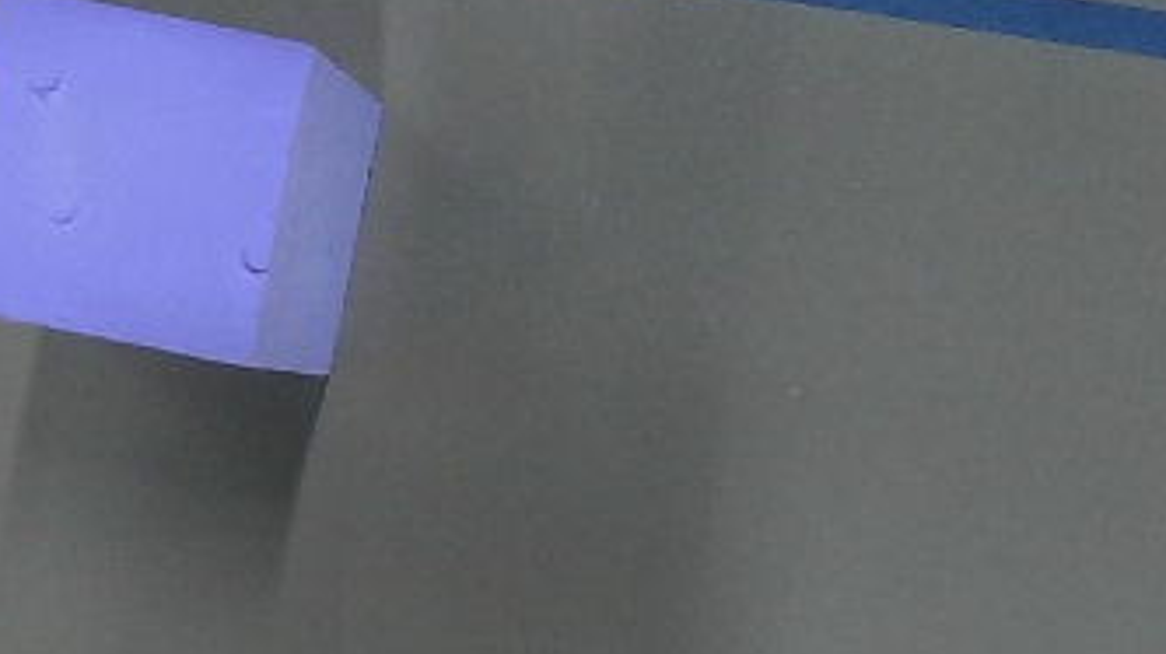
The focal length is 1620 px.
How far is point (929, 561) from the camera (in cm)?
34.1
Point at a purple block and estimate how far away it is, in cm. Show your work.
Pixel: (159, 180)
Endpoints: (127, 342), (192, 23)
Size in pixels = sqrt((192 - 127)^2 + (342 - 23)^2) = 326 px
Actual size ≈ 5.9 cm
Distance = focal length * actual size / size in pixels = 1620 * 5.9 / 326 = 29.3 cm
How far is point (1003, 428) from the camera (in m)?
0.342
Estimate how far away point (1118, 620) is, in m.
0.339
